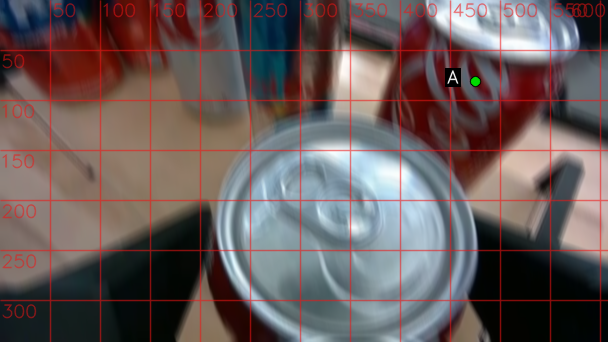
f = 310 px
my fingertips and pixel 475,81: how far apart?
~7.0 cm
